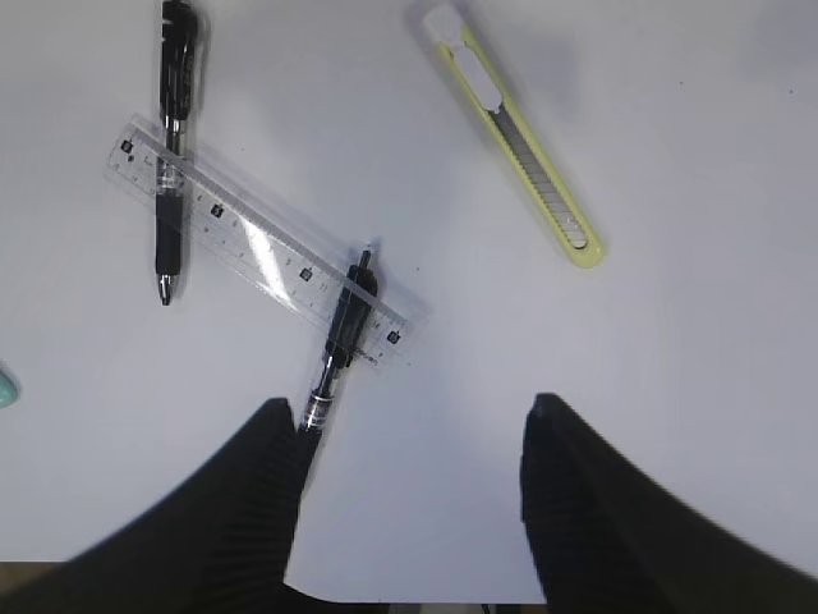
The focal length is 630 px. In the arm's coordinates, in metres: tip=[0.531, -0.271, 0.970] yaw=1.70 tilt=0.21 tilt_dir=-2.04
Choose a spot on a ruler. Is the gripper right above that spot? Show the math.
Ruler: pixel (228, 220)
Where the gripper would land: (464, 224)
Gap right in the image ≈ -0.108 m
Gap up in the image ≈ 0.001 m
Image right, in the arm's axes = (cos(yaw), sin(yaw)) = (cos(1.70), sin(1.70)) = (-0.129, 0.992)
Image up, in the arm's axes = (-sin(yaw), cos(yaw)) = (-0.992, -0.129)
Move = gap right × image right + gap up × image up = -0.108 × (-0.129, 0.992) + 0.001 × (-0.992, -0.129) = (0.013, -0.107) m
Target = tip + move = (0.531, -0.271) + (0.013, -0.107) = (0.544, -0.378) m
Length of the move = √(0.013² + (-0.107)²) = 0.108 m
Lined up (within 0.02 m)? 0.108 ≥ 0.02, so no
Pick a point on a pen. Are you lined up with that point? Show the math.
Pen: pixel (180, 26)
Where the gripper would land: (464, 224)
Gap right in the image ≈ -0.125 m
Gap up in the image ≈ 0.084 m
Image right, in the arm's axes = (cos(yaw), sin(yaw)) = (cos(1.70), sin(1.70)) = (-0.129, 0.992)
Image up, in the arm's axes = (-sin(yaw), cos(yaw)) = (-0.992, -0.129)
Move = gap right × image right + gap up × image up = -0.125 × (-0.129, 0.992) + 0.084 × (-0.992, -0.129) = (-0.067, -0.135) m
Target = tip + move = (0.531, -0.271) + (-0.067, -0.135) = (0.464, -0.406) m
Length of the move = √((-0.067)² + (-0.135)²) = 0.151 m
Lined up (within 0.02 m)? 0.151 ≥ 0.02, so no
